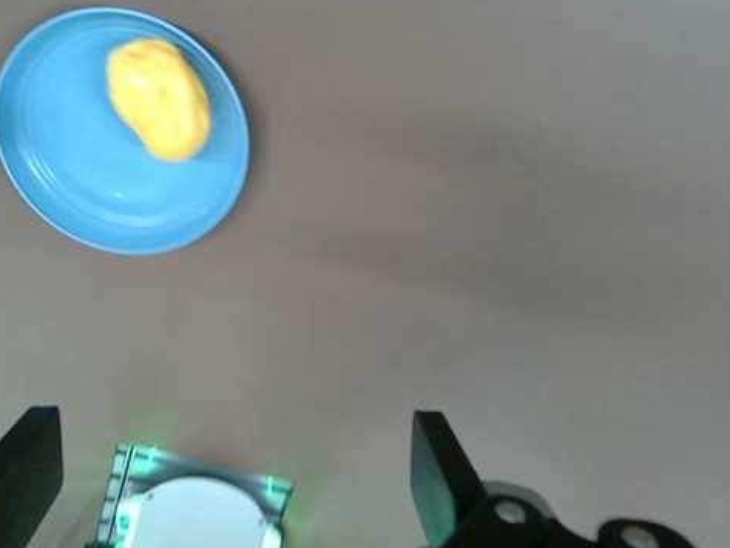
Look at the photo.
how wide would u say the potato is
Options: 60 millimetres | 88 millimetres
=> 60 millimetres
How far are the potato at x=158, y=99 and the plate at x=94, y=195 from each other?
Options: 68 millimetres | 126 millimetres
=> 126 millimetres
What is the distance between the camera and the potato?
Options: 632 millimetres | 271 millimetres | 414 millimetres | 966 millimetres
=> 414 millimetres
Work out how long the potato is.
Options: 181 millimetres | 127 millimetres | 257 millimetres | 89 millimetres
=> 89 millimetres
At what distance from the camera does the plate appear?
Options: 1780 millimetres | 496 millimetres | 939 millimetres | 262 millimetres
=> 496 millimetres
